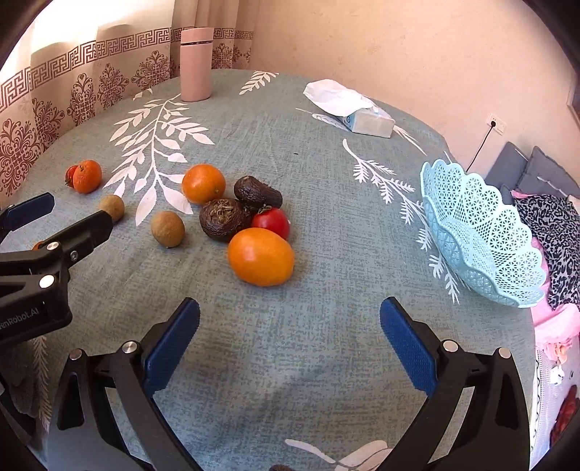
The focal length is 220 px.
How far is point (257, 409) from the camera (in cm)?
9.5
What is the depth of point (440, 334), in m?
0.141
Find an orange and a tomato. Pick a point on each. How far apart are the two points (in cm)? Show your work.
Orange: pixel (260, 257), depth ≈ 13.3 cm
Tomato: pixel (272, 220), depth ≈ 16.2 cm
Offset across the image ≈ 2.5 cm
Depth offset = 16.2 - 13.3 = 2.9 cm
Distance = sqrt(offset across the image^2 + depth offset^2) = sqrt(2.5^2 + 2.9^2) = 3.8 cm
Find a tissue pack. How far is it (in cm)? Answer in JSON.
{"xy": [373, 121], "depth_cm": 33.1}
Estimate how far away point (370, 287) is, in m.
0.163
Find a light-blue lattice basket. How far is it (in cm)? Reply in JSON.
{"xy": [476, 250], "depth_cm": 20.5}
